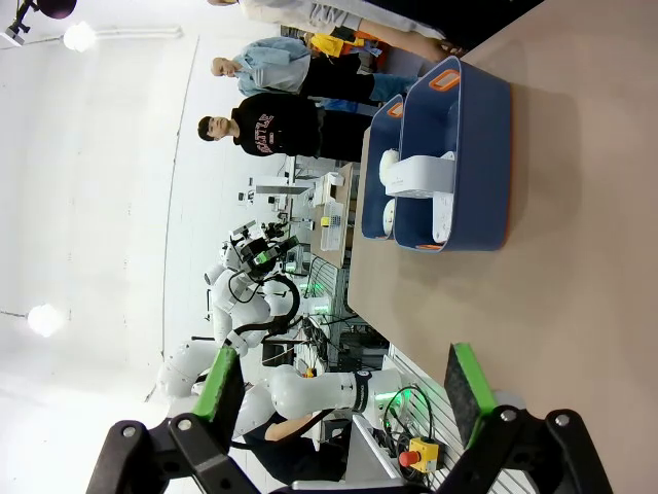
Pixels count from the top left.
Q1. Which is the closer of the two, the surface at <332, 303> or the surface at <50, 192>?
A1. the surface at <332, 303>

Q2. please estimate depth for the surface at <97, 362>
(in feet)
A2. 15.2 feet

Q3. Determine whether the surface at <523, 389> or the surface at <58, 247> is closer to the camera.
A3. the surface at <523, 389>

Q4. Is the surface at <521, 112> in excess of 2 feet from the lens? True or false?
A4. false

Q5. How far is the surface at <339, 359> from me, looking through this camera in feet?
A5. 8.2 feet

